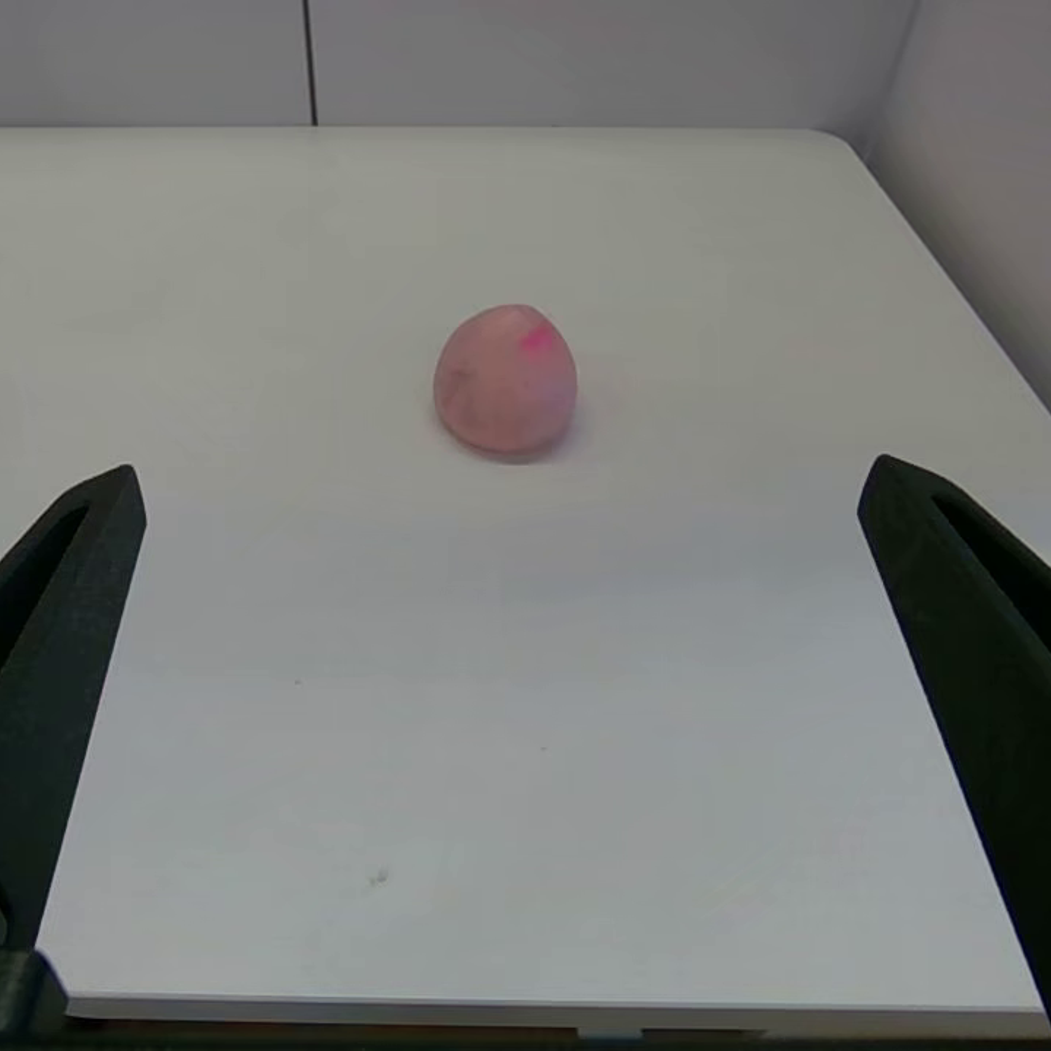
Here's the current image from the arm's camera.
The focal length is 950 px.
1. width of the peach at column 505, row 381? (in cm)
Approx. 6.0 centimeters
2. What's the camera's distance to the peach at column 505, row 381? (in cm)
Approx. 37.2 centimeters
